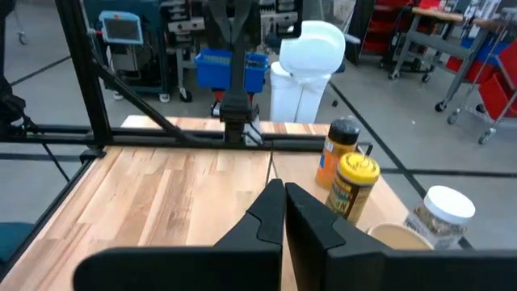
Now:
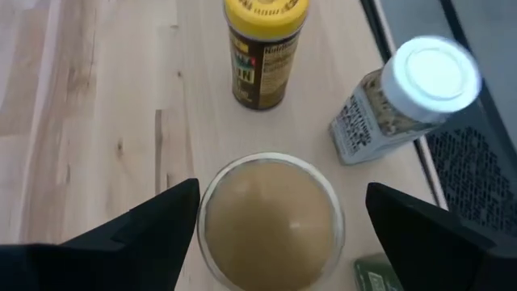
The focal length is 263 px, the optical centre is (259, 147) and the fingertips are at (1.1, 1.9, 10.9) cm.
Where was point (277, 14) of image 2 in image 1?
[368, 173]
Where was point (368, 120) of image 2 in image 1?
[422, 229]
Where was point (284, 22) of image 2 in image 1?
[371, 176]
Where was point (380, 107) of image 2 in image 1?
[428, 220]
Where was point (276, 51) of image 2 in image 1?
[364, 191]
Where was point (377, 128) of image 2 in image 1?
[429, 232]
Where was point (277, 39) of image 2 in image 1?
[366, 184]
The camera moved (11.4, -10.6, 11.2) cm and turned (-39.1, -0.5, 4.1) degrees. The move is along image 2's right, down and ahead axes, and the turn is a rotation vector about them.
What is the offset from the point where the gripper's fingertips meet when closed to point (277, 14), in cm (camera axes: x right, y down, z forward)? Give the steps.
Match in image 1: (368, 173)
Lens distortion: small
Without the rotation = (368, 173) rotated by (39.1, 0.5, -4.1) degrees = (388, -38)
Parallax in x = 388 − 277 = 111 px
Pixels from centre = 388 − 259 = 129 px
Depth = (focal length × move right − pixels from centre × move ahead) / parallax = (263 × 11.4 − 129 × 11.2) / 111 = (2998.2 − 1444.8) / 111 = 1553.4 / 111 = 14.0 cm
Right of the camera = (x − centre x) × depth / focal length = (277 − 259) × 14.0 / 263 = 1.0 cm
Down from the camera = (y − centre y) × depth / focal length = (14 − 147) × 14.0 / 263 = -7.1 cm
From the fingertips = (right, down, depth) − fingertips = (1.0, -7.1, 14.0) − (1.1, 1.9, 10.9) = (-0.1, -9.0, 3.1) cm
Between the fingers? no
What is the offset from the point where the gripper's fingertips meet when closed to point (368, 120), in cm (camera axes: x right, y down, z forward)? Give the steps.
Match in image 1: (422, 229)
Lens distortion: small
Without the rotation = (422, 229) rotated by (39.1, 0.5, -4.1) degrees = (431, 29)
Parallax in y = 29 − 120 = -91 px
Pixels from centre = 29 − 147 = -118 px
Depth = (focal length × move down − pixels from centre × move ahead) / parallax = (263 × (-10.6) − (-118) × 11.2) / (-91) = (-2787.8 − (-1321.6)) / (-91) = -1466.2 / (-91) = 16.1 cm
Right of the camera = (x − centre x) × depth / focal length = (368 − 259) × 16.1 / 263 = 6.7 cm
Down from the camera = (y − centre y) × depth / focal length = (120 − 147) × 16.1 / 263 = -1.7 cm
From the fingertips = (right, down, depth) − fingertips = (6.7, -1.7, 16.1) − (1.1, 1.9, 10.9) = (5.6, -3.6, 5.2) cm
Between the fingers? no
